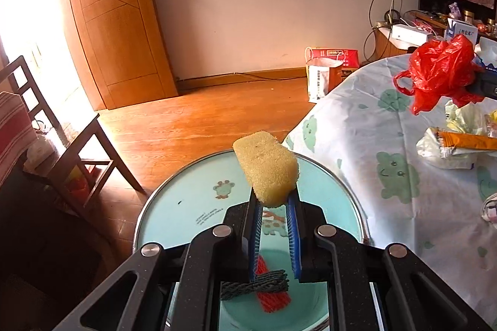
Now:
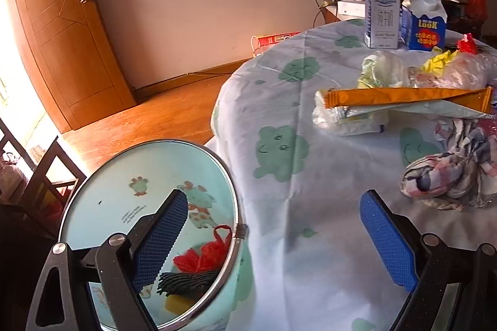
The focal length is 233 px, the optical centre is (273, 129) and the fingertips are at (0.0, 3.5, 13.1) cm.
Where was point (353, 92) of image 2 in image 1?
[461, 136]
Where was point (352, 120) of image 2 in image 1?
[454, 157]
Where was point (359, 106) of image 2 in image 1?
[465, 148]
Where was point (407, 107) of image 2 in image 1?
[492, 152]
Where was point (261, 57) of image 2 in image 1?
[355, 79]
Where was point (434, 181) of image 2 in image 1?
out of view
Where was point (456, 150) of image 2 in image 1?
out of view
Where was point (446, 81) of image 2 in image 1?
out of view
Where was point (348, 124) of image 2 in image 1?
[451, 160]
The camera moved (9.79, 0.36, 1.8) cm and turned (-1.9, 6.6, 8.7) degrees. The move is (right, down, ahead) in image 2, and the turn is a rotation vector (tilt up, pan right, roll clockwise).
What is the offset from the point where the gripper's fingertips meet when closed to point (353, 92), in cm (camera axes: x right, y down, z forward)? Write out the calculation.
In image 1: (461, 136)
Lens distortion: too large to triangulate
Estimated depth ≈ 16.8 cm
Right of the camera ≈ 6.0 cm
Down from the camera ≈ -2.9 cm
From the fingertips = (right, down, depth) − fingertips = (6.0, -2.9, 16.8) − (0.0, 3.5, 13.1) = (6.0, -6.4, 3.7) cm
Between the fingers? no
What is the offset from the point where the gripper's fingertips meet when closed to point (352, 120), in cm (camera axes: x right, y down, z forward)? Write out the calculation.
In image 1: (454, 157)
Lens distortion: too large to triangulate
Estimated depth ≈ 19.0 cm
Right of the camera ≈ 6.7 cm
Down from the camera ≈ -0.8 cm
From the fingertips = (right, down, depth) − fingertips = (6.7, -0.8, 19.0) − (0.0, 3.5, 13.1) = (6.7, -4.3, 5.9) cm
Between the fingers? no
